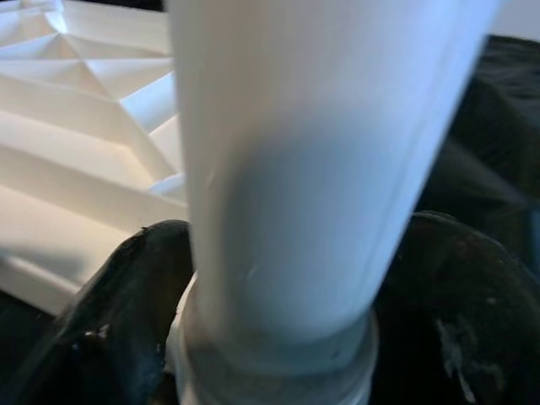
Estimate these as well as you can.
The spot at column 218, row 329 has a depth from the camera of 64 mm.
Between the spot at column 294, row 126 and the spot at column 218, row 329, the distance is 40 mm.
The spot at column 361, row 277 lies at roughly 59 mm from the camera.
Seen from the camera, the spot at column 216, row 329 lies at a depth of 64 mm.
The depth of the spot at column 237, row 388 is 64 mm.
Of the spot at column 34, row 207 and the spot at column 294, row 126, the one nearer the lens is the spot at column 294, row 126.
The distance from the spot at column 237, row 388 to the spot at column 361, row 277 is 32 mm.
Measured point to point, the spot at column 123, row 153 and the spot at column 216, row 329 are 153 mm apart.
